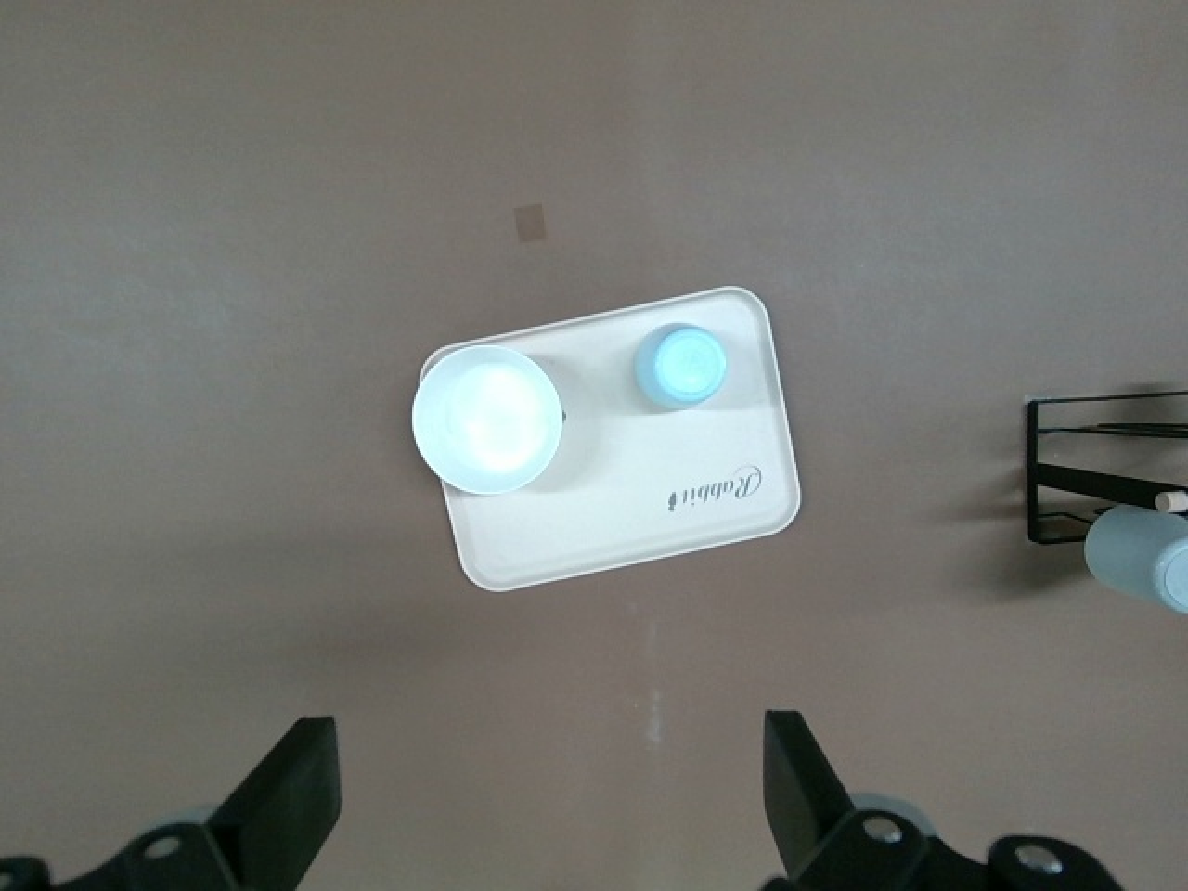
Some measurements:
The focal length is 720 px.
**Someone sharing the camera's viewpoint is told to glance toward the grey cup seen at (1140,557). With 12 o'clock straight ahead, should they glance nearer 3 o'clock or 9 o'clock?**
3 o'clock

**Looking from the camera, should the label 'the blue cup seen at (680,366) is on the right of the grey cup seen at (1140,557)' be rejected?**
yes

